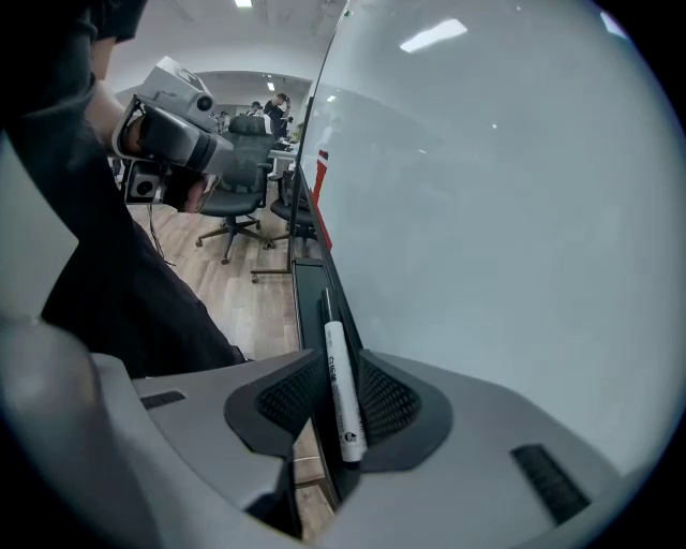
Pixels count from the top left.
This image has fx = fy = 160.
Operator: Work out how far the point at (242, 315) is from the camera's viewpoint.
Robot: 0.880 m
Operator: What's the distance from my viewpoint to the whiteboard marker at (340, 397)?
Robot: 0.100 m
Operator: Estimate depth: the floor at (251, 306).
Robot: 0.937 m
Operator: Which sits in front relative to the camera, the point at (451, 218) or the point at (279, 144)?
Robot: the point at (451, 218)
